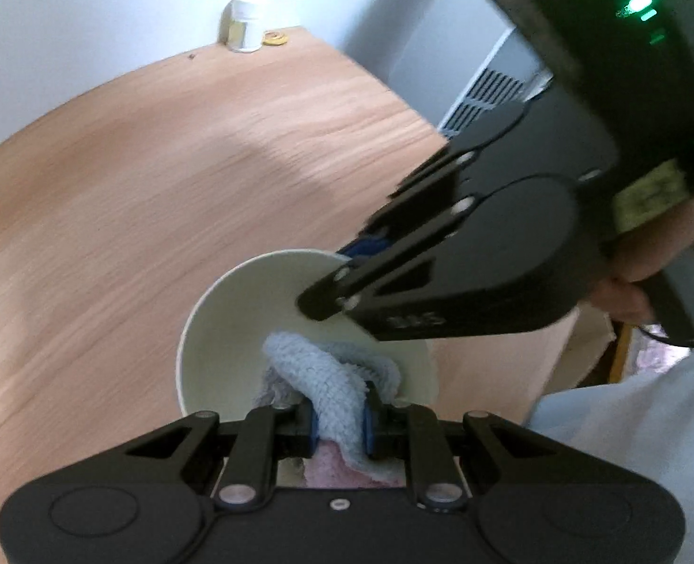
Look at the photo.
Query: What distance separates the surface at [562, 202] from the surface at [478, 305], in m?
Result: Roughly 0.031m
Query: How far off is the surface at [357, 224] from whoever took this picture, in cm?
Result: Roughly 25.7cm
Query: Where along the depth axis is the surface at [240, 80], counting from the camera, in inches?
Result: Roughly 11.4in
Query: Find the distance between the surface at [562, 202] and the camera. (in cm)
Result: Roughly 6.8cm
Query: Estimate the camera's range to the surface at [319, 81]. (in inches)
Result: Roughly 12.6in
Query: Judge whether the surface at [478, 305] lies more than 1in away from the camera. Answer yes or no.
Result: Yes
